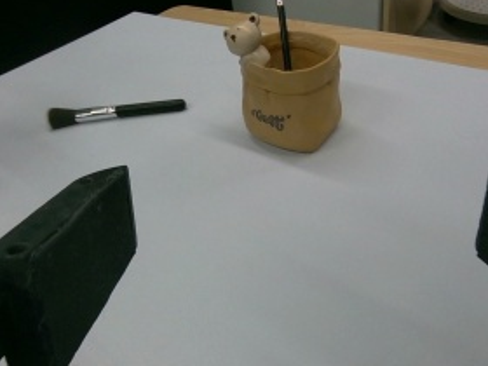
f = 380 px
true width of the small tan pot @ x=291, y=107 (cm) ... 7.4
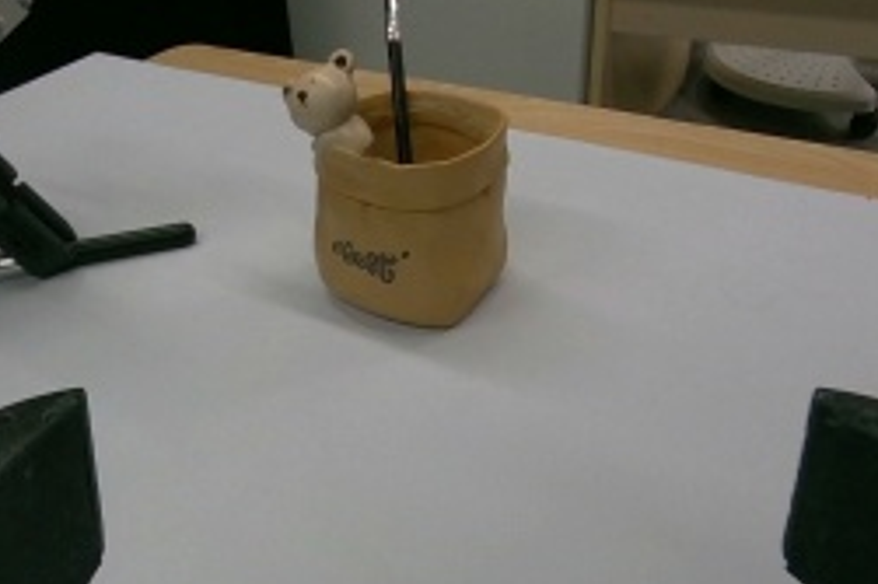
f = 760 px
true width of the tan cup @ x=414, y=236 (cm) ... 7.4
